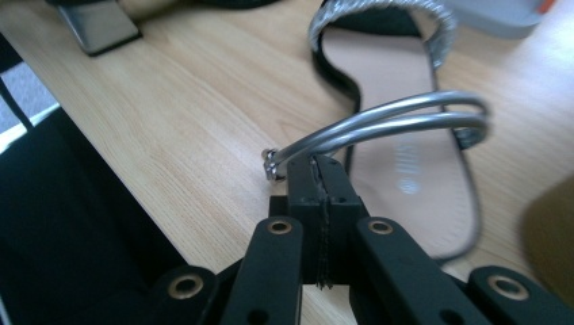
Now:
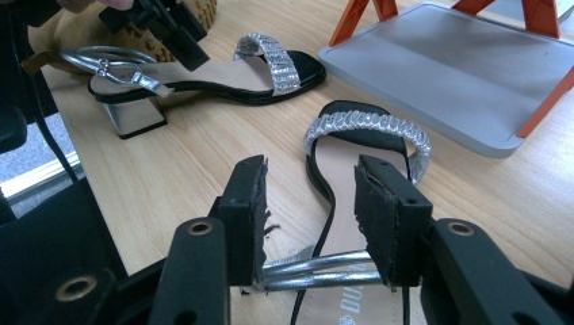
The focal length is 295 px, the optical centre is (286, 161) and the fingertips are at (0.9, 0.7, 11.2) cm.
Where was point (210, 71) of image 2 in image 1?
out of view
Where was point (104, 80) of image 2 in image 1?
out of view
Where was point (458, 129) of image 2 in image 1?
[473, 12]
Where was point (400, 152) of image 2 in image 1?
[415, 36]
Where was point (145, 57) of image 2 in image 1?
out of view
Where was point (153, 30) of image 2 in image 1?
out of view
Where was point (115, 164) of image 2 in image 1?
[89, 84]
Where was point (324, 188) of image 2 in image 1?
[343, 83]
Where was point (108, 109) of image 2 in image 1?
[67, 14]
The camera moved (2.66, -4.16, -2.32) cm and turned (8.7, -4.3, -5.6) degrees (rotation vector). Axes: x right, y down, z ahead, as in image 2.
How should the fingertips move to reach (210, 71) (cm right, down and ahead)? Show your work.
Same point in image 1: out of view, so can't triangulate
Depth by eye ~ 32.3 cm
Right of the camera = (x - centre x) * depth / focal length = (210 - 286) * 32.3 / 295 = -8.3 cm
Down from the camera = (y - centre y) * depth / focal length = (71 - 161) * 32.3 / 295 = -9.9 cm
Offset = (right, down, depth) - fingertips = (-8.3, -9.9, 32.3) - (0.9, 0.7, 11.2) = (-9.2, -10.6, 21.1) cm
Between the fingers? no
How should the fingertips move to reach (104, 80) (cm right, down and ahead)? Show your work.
Same point in image 1: out of view, so can't triangulate
Depth by eye ~ 27.4 cm
Right of the camera = (x - centre x) * depth / focal length = (104 - 286) * 27.4 / 295 = -16.9 cm
Down from the camera = (y - centre y) * depth / focal length = (80 - 161) * 27.4 / 295 = -7.5 cm
Offset = (right, down, depth) - fingertips = (-16.9, -7.5, 27.4) - (0.9, 0.7, 11.2) = (-17.8, -8.2, 16.2) cm
Between the fingers? no
